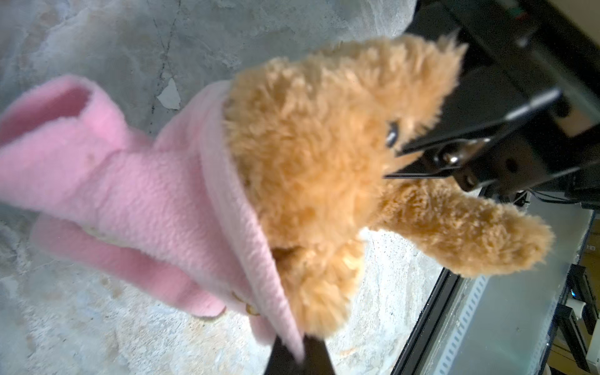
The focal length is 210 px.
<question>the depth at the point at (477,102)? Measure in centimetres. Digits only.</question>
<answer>7.6</answer>
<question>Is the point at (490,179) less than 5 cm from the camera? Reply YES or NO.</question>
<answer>NO</answer>
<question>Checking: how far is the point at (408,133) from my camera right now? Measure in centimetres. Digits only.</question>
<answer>7.8</answer>
